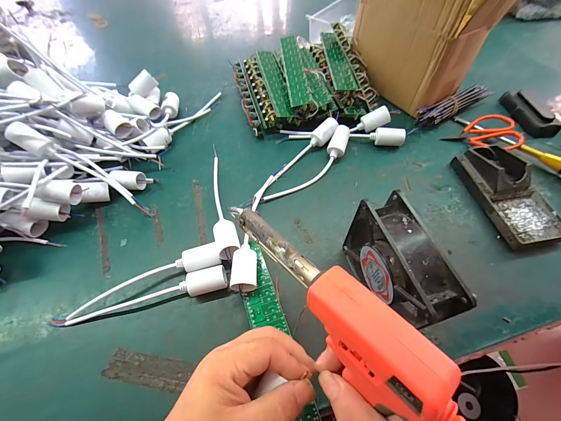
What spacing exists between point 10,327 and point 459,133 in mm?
699

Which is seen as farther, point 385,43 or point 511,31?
point 511,31

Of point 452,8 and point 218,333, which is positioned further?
point 452,8

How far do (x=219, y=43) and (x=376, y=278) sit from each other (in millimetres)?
661

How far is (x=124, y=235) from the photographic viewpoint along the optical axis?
1.237 feet

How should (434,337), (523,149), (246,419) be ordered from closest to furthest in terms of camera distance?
(246,419)
(434,337)
(523,149)

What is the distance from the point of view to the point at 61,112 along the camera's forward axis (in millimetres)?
406

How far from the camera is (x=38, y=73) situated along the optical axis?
40.3cm

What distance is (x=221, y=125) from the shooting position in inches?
19.45

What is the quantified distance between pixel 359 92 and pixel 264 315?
0.395 m

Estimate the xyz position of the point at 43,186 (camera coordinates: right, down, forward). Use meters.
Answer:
(-0.302, -0.031, 0.346)

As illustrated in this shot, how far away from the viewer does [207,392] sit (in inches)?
6.94

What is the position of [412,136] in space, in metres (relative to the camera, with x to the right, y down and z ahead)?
(0.232, -0.130, 0.475)

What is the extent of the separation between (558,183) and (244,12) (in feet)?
2.597

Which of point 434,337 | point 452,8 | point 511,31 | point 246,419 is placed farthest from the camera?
point 511,31

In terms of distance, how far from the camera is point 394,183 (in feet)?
1.366

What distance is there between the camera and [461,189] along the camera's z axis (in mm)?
408

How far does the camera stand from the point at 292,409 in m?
0.182

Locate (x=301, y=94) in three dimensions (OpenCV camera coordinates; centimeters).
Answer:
(3.5, -19.4, 45.2)

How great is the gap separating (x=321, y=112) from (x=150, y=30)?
1.844 ft

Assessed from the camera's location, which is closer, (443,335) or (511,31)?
(443,335)

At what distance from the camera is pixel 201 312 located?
1.047ft

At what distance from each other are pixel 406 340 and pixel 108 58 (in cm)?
79.9
